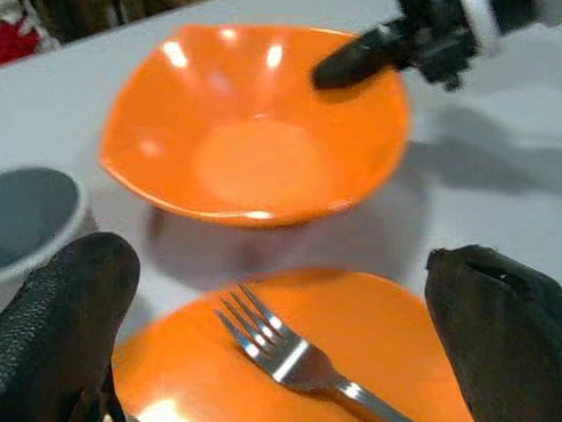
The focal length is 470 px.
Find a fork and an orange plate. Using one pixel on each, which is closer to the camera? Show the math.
Fork: at (286, 355), depth ≈ 23.9 cm
Orange plate: at (222, 135), depth ≈ 38.5 cm
Comparison: 23.9 < 38.5
Closer: fork
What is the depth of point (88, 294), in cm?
7.5
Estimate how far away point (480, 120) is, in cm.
38.5
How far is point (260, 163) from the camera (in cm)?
35.6
